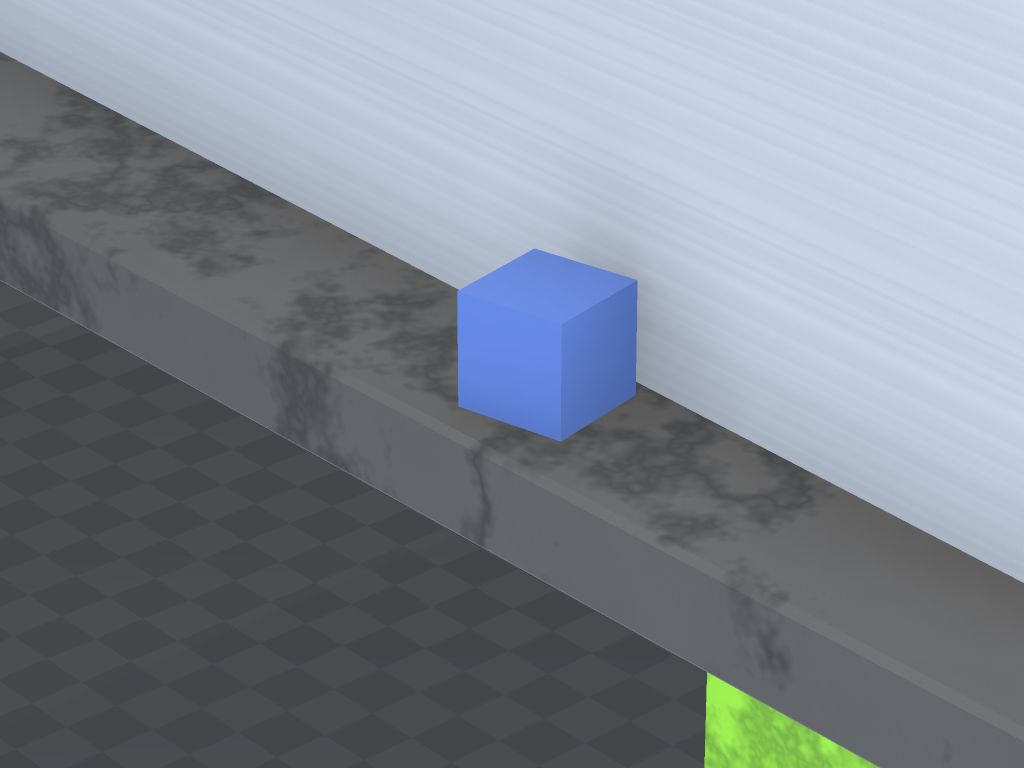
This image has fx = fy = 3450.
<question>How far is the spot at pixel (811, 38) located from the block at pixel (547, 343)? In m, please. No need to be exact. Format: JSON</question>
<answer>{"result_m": 0.11}</answer>
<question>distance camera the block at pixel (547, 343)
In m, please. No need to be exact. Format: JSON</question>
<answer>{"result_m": 0.86}</answer>
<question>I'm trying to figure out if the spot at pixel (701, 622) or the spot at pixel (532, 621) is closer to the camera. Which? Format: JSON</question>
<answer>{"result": "spot at pixel (701, 622)"}</answer>
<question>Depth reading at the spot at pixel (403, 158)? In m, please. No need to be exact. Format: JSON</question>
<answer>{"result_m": 0.95}</answer>
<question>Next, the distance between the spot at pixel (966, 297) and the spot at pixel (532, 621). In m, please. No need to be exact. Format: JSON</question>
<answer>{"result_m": 1.50}</answer>
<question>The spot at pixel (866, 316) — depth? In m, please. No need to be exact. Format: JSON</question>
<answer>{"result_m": 0.82}</answer>
